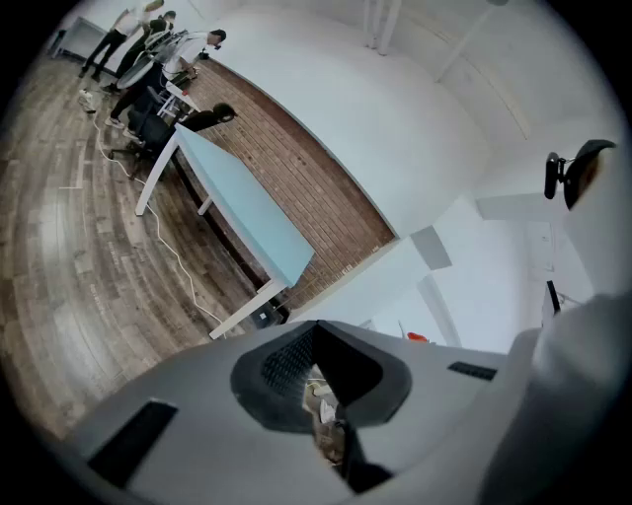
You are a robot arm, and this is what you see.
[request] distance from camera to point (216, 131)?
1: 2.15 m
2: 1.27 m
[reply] 2
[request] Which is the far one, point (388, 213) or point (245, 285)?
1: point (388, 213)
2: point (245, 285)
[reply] 2
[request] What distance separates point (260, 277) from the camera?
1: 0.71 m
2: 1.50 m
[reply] 2
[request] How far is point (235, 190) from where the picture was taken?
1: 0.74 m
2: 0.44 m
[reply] 1
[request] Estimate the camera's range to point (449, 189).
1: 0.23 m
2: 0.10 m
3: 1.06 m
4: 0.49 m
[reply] 3
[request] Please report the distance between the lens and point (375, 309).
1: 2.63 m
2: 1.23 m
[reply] 2
